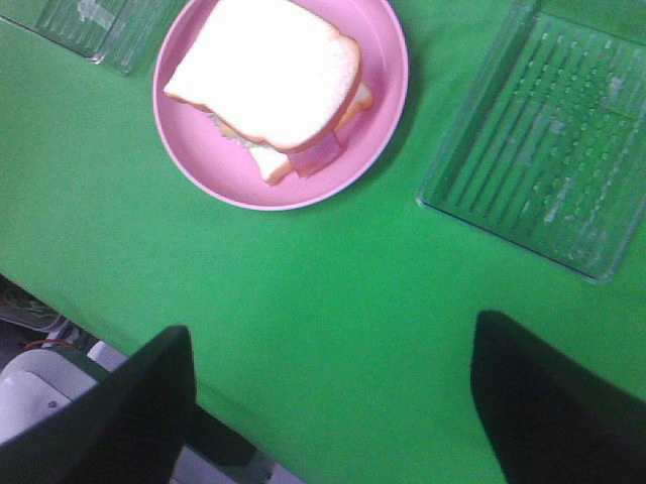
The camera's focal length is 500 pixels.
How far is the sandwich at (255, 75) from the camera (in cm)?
39.6
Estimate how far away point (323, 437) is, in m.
0.391
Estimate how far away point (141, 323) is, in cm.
43.3
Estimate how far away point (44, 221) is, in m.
0.465
